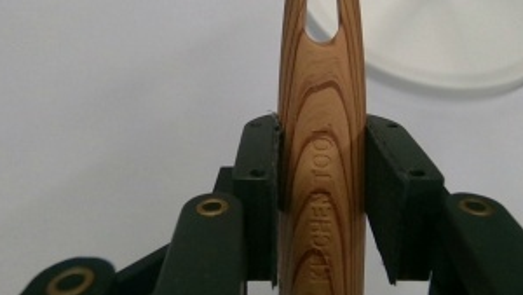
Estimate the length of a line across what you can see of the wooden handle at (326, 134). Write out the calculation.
Real span ≈ 2.1 cm
Edge pixels: (283, 134), (365, 134)
Span in the image = 365 - 283 = 82 px
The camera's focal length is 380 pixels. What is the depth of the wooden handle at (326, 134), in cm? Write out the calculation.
Depth = focal length · real span / span in the image = 380 · 2.1 / 82 = 9.7 cm
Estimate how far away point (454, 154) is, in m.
0.220
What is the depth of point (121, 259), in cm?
18.5
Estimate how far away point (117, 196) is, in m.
0.200
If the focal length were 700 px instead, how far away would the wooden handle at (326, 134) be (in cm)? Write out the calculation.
Depth = focal length · real span / span in the image = 700 · 2.1 / 82 = 17.9 cm
